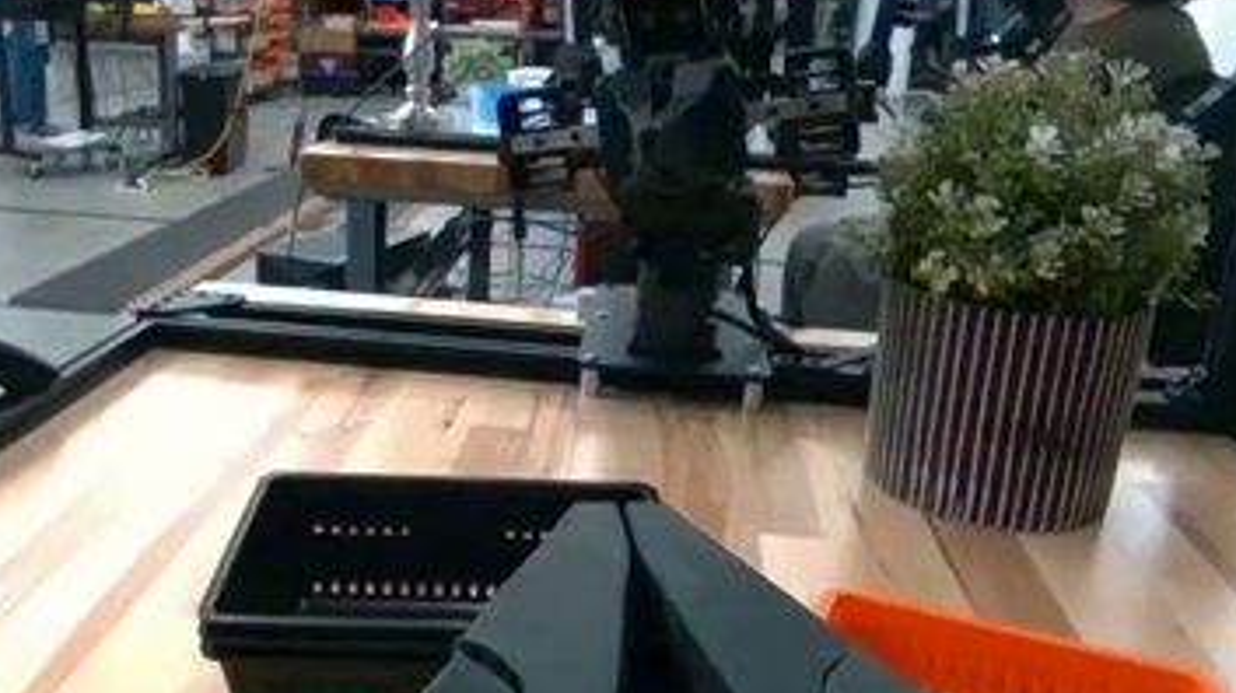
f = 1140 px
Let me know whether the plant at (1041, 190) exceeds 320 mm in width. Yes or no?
no

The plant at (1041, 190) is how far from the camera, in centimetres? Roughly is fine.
about 54 cm

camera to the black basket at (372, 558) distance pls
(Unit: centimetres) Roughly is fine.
about 45 cm

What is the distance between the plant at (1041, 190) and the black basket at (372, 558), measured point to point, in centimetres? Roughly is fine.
about 35 cm

